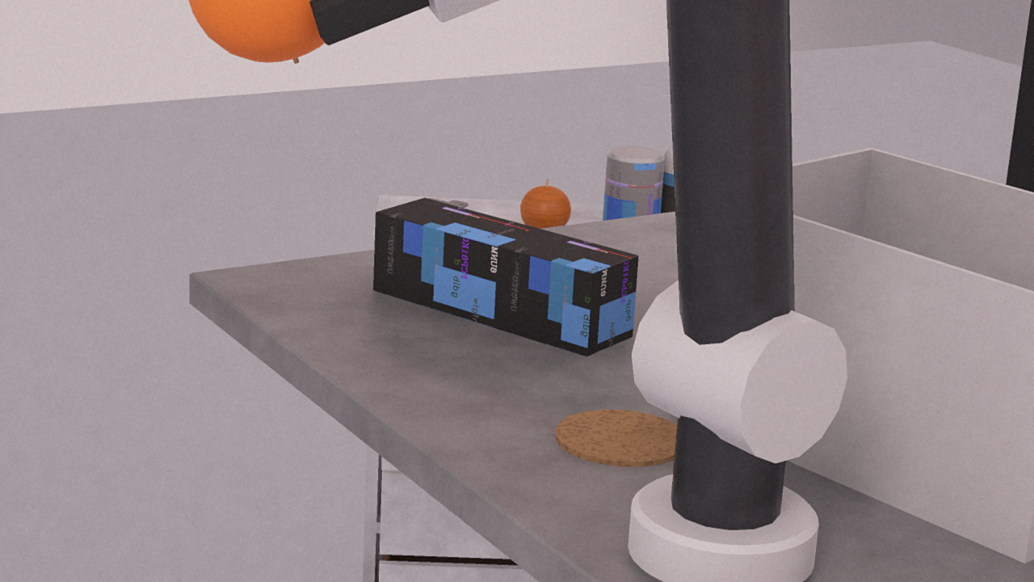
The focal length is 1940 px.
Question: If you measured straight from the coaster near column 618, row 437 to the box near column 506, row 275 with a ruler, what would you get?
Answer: roughly 0.23 metres

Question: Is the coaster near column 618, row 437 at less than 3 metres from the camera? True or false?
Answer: true

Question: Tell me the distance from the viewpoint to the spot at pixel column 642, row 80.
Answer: roughly 6.58 metres

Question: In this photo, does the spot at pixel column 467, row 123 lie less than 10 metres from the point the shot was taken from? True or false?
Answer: true

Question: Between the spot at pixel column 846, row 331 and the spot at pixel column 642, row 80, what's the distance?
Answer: roughly 5.36 metres

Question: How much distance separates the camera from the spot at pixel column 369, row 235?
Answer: roughly 4.74 metres

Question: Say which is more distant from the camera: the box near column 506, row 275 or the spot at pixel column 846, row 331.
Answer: the box near column 506, row 275

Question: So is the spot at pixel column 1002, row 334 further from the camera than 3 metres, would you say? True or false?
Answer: false

